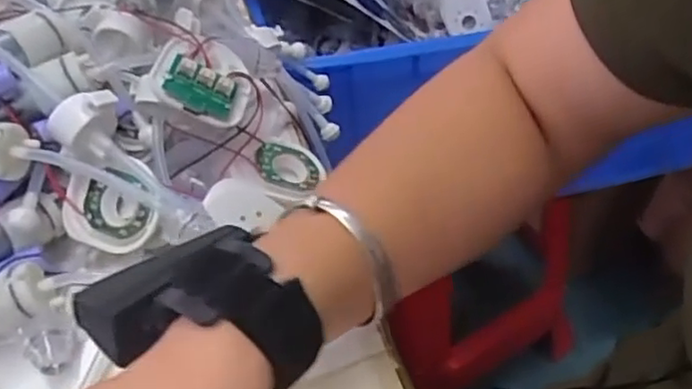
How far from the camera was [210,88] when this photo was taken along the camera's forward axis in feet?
1.218

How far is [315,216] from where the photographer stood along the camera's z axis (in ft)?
0.863

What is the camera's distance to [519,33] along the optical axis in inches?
11.71

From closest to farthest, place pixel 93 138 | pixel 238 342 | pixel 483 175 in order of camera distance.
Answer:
pixel 238 342 → pixel 483 175 → pixel 93 138

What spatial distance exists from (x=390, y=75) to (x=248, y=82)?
241mm

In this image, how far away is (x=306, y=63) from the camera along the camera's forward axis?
57.2 centimetres

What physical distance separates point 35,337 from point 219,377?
0.144m

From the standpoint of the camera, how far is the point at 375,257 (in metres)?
0.259

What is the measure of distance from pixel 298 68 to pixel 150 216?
0.876 ft

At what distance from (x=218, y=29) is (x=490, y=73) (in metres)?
0.249

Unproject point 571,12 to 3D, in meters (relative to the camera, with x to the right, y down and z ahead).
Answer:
(0.089, -0.071, 0.261)

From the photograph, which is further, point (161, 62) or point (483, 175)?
point (161, 62)

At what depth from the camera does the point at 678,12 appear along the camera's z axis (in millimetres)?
235

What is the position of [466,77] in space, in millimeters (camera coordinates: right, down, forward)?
(56, -54, 310)

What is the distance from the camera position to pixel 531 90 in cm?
28.5

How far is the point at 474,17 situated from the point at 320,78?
23.4 cm

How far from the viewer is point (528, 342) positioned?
1.067 metres

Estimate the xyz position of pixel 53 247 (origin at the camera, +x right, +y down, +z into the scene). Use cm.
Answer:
(-15.2, 2.9, 37.3)

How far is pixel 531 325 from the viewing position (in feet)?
3.470

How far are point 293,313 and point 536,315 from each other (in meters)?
0.895

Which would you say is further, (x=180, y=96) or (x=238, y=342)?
(x=180, y=96)

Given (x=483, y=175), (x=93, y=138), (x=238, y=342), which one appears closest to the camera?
(x=238, y=342)
